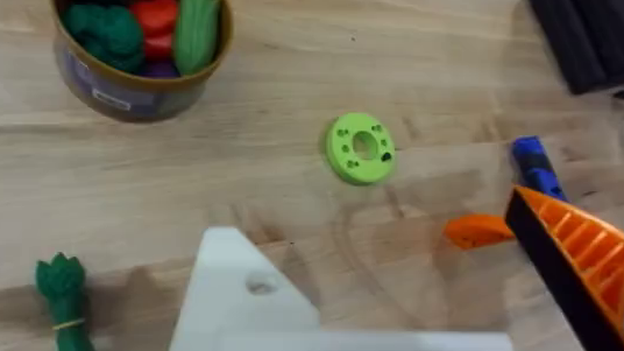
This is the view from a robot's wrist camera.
The 3D distance between pixel column 593, row 82 and the holder at column 134, row 82 comes to 30.1 inches.
The 3D distance between pixel column 390, row 0 and pixel column 397, row 28 comes to 1.9 inches.
The 3D distance between pixel column 142, row 104 and pixel column 544, row 325 comes to 22.6 inches.
The 3D distance between pixel column 561, row 327 and pixel column 76, row 309 comes to 23.8 inches.
The estimated depth of the holder at column 134, row 82 from the camera is 12.9 inches.
Judging by eye, pixel column 593, row 82 is 29.3 inches from the camera.
From the lens, pixel column 142, row 104 is about 14.5 inches away.
